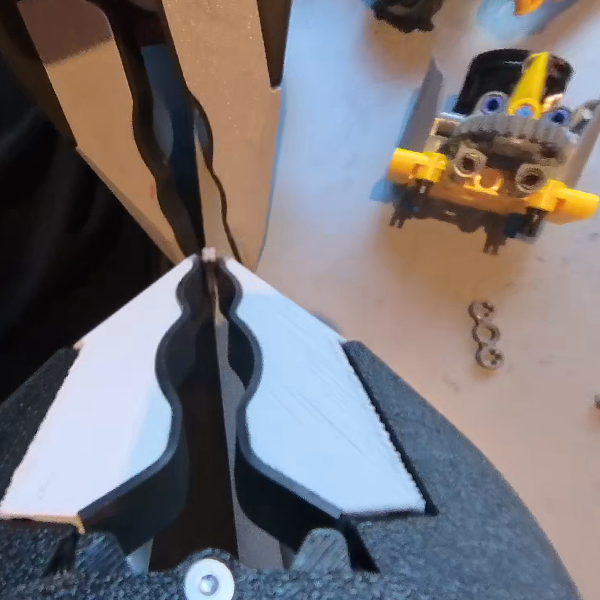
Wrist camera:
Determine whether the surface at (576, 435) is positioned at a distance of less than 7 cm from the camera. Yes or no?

No

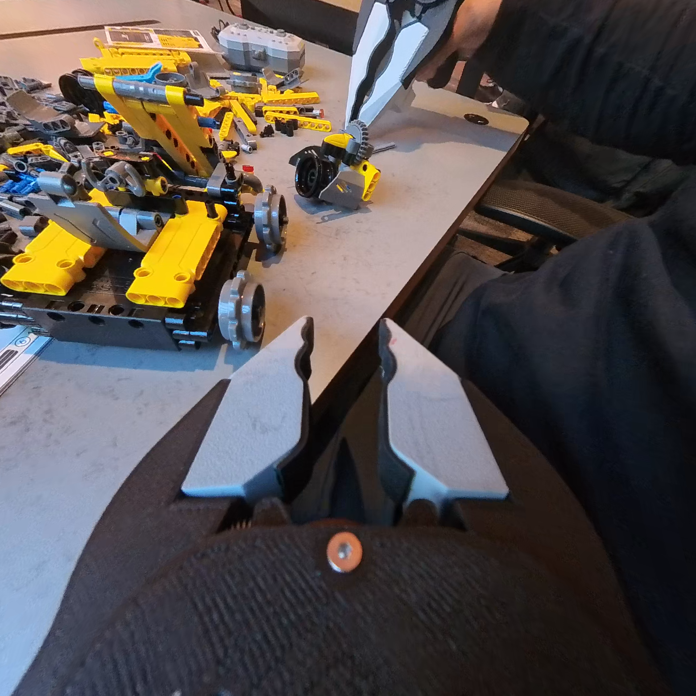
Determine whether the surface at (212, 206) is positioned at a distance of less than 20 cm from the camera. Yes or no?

Yes

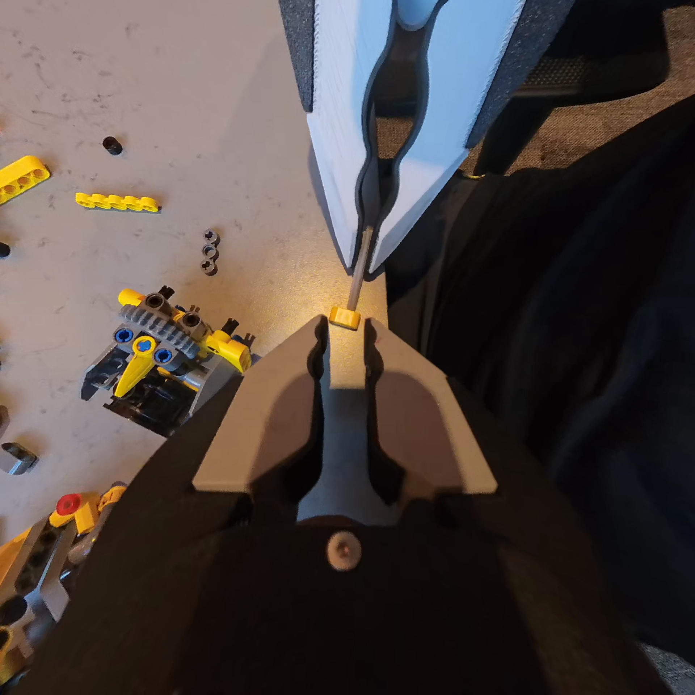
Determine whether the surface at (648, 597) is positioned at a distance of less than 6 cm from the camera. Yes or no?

No

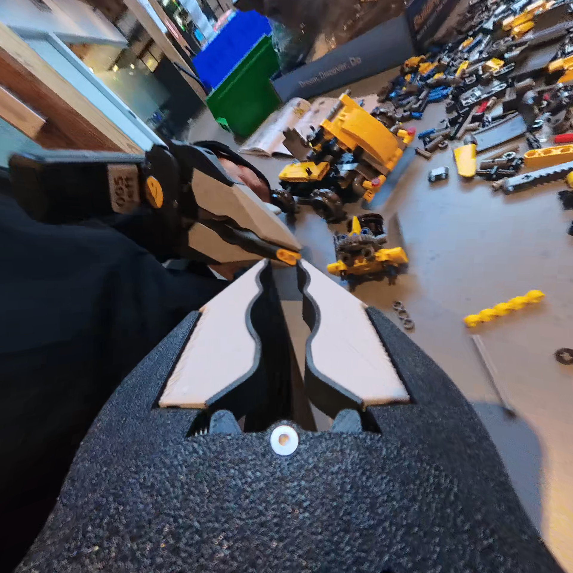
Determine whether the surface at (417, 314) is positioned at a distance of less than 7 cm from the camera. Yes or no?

No

